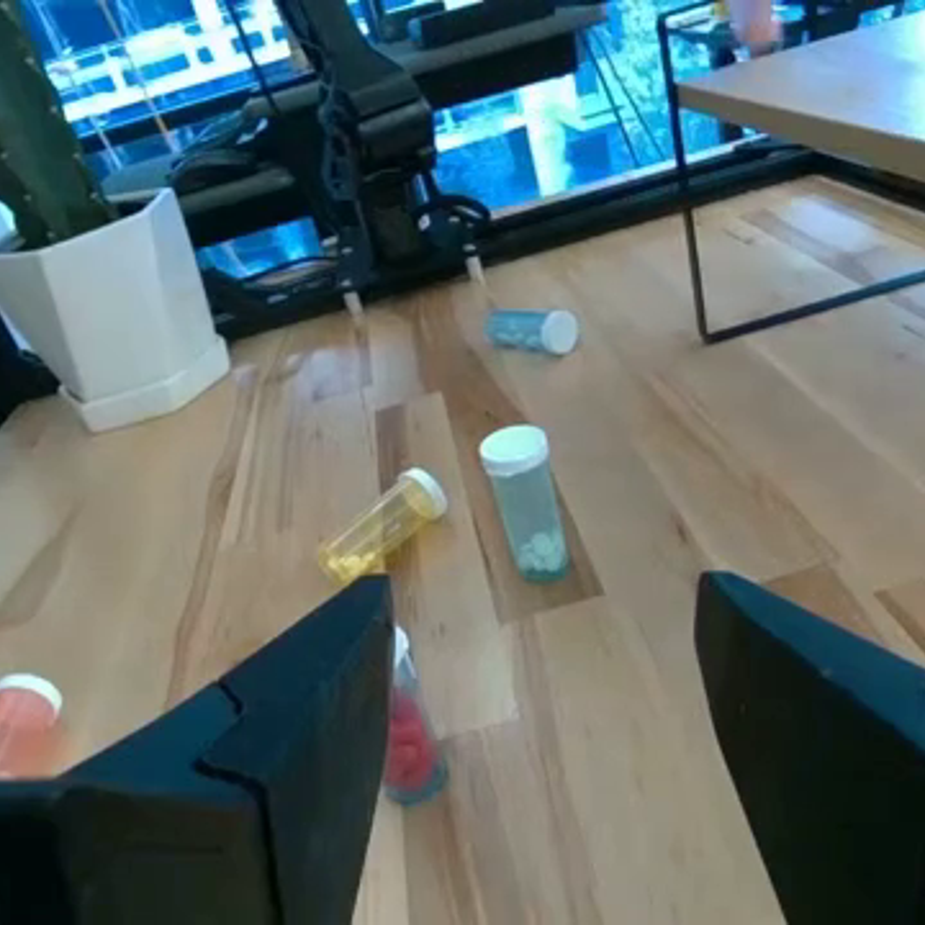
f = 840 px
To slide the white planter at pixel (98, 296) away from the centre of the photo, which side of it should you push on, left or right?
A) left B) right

B

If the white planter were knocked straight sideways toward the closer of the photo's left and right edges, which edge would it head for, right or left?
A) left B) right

A

